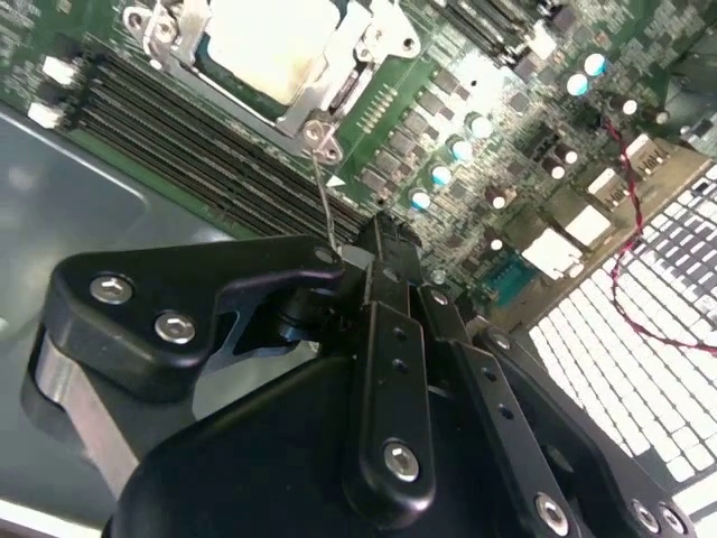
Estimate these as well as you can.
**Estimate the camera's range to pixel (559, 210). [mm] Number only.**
200

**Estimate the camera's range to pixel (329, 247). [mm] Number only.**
116

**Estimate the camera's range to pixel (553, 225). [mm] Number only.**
197

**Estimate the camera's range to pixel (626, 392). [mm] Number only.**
151

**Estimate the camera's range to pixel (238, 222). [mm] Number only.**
218

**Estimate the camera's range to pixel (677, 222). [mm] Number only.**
167

